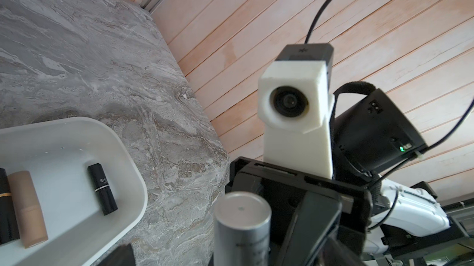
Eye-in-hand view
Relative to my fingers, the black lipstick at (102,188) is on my left.
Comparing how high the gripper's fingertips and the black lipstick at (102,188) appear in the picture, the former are lower.
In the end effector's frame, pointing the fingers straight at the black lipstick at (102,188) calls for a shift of 7.6 inches to the left and 4.7 inches down.
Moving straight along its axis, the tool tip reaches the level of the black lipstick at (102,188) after 7.1 inches.
